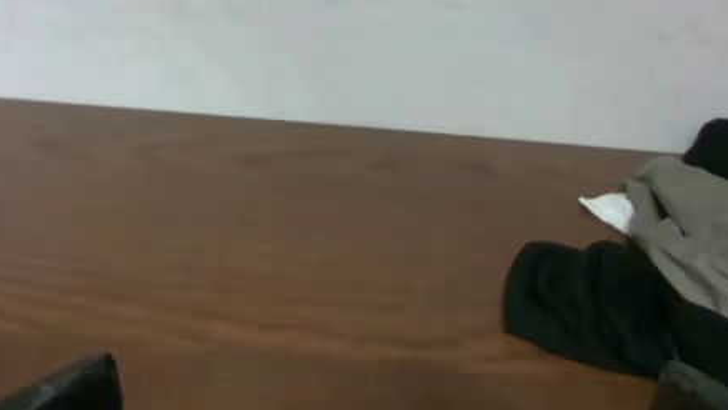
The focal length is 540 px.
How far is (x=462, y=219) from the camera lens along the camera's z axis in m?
0.458

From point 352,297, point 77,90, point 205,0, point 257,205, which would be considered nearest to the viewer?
point 352,297

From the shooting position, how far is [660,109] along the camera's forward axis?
579mm

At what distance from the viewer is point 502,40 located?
0.548 meters

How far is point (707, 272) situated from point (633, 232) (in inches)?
3.80

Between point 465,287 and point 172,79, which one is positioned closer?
point 465,287

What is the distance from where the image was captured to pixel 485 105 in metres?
0.586

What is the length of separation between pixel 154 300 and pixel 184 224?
89 mm

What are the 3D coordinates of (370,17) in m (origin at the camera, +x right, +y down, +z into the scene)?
(0.007, -0.188, 0.543)

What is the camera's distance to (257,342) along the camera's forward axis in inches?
12.84

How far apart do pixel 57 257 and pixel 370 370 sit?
236 millimetres

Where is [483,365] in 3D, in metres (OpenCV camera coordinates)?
(0.072, 0.096, 0.320)

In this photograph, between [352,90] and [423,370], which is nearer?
[423,370]

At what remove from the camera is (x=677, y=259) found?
34.3cm

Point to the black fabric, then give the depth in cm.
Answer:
(602, 307), 33.9 cm

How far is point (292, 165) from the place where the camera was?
51.9 centimetres

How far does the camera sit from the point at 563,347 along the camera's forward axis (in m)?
0.329

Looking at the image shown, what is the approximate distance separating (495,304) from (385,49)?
306 mm
